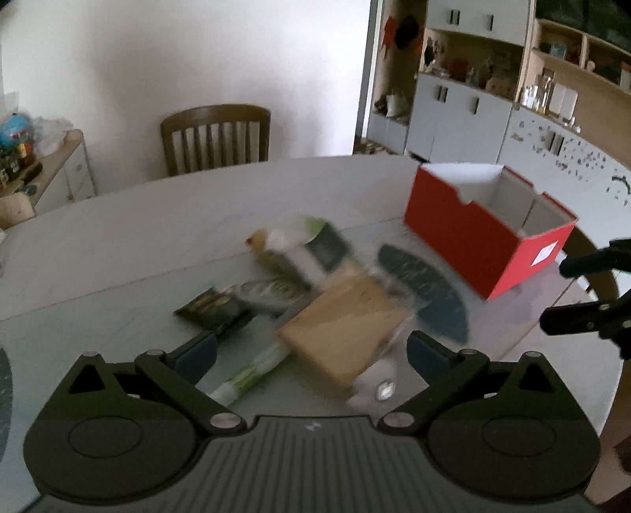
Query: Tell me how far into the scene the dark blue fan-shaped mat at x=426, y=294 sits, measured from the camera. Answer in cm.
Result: 36.8 cm.
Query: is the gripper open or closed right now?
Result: the gripper is open, with a wide gap between its two fingers.
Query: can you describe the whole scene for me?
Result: a black two-fingered gripper is over a big pale table with a pile of mixed items in the middle, including a flat tan item and some packets. an open red box with a white inside sits on the right side of the table. behind it there's a wooden chair by a white wall, plus white cabinets and shelves full of small things.
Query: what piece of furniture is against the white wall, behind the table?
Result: a brown wooden chair with a slatted back is there.
